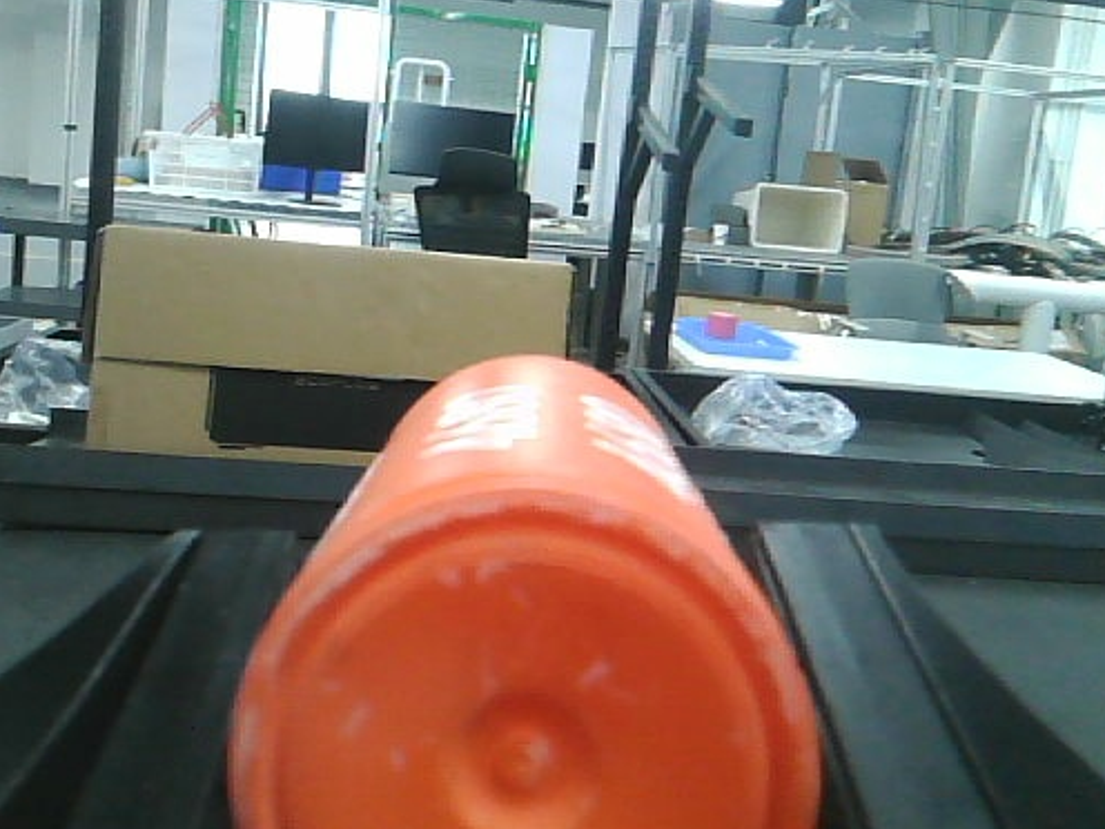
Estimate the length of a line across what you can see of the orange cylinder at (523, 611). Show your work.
Real span ≈ 3.7 cm
Edge pixels: (275, 611), (774, 611)
Span in pixels = 774 − 275 = 499 px
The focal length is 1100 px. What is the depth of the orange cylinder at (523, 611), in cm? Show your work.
Distance = focal length × real span / span in pixels = 1100 × 3.7 / 499 = 8.2 cm
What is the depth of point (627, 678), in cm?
8.1
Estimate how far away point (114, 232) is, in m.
1.016
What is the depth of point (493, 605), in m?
0.082
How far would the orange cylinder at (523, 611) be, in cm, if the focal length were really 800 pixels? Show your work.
Distance = focal length × real span / span in pixels = 800 × 3.7 / 499 = 5.9 cm
